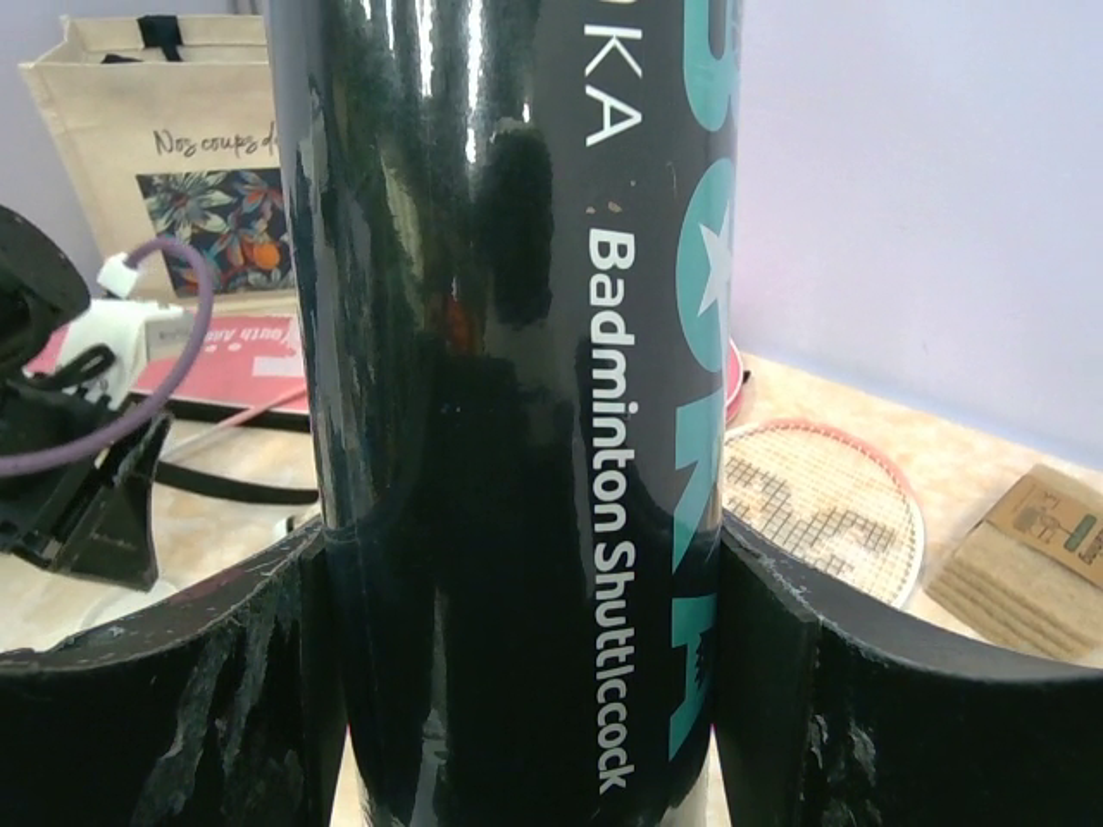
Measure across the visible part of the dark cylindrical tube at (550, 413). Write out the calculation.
Physical size ≈ 5.8 cm
Endpoints: (312, 413), (722, 413)
Apparent size = 722 - 312 = 410 px
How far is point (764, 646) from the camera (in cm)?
9.3
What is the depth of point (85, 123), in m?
0.607
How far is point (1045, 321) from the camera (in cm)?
58.4
